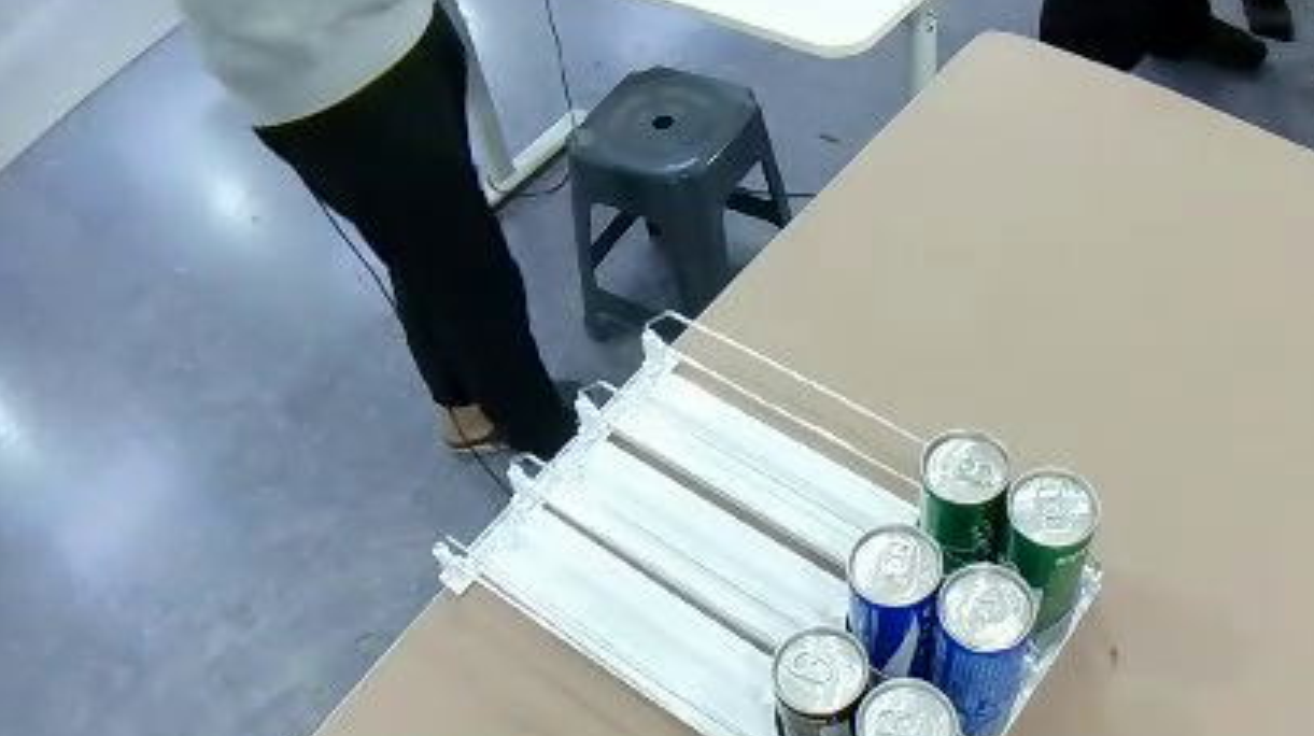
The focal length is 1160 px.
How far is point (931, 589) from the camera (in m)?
0.61
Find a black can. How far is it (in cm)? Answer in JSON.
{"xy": [908, 734], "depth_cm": 58.3}
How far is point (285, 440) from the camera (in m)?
2.04
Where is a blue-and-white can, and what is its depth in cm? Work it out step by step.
Location: (892, 566)
Opposite edges: (850, 602), (934, 602)
Size in pixels = 934 − 850 = 84 px
True size ≈ 4.5 cm
Depth = focal length × true size ÷ size in pixels = 1160 × 4.5 ÷ 84 = 62.1 cm
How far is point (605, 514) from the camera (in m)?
0.81
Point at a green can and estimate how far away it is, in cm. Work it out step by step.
Location: (1050, 508)
Opposite edges: (1005, 549), (1089, 554)
Size in pixels = √((1089 − 1005)² + (554 − 549)²) = 84 px
True size ≈ 4.7 cm
Depth = focal length × true size ÷ size in pixels = 1160 × 4.7 ÷ 84 = 64.9 cm
